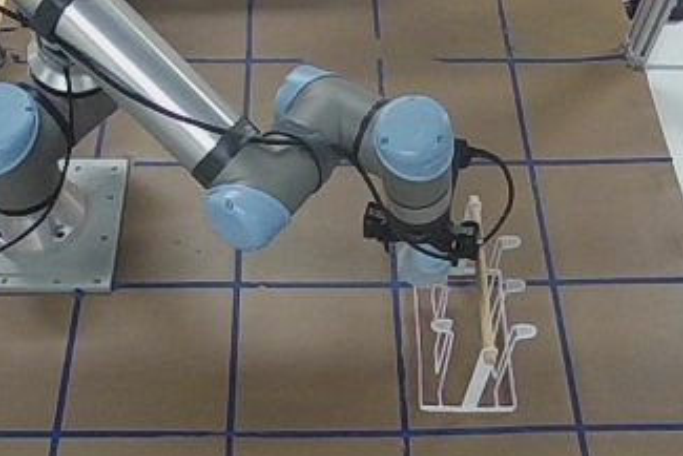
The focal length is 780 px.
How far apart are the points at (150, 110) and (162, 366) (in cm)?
47.2
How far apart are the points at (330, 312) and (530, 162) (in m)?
0.445
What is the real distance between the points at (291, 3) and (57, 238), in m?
0.680
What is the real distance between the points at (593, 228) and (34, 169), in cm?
84.5
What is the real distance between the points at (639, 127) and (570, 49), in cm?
21.0
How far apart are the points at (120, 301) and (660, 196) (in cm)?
87.7
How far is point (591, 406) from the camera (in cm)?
107.8
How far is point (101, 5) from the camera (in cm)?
70.2
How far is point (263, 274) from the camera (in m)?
1.190
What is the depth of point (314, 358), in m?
1.119
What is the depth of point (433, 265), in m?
1.022
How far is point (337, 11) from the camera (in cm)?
149.1
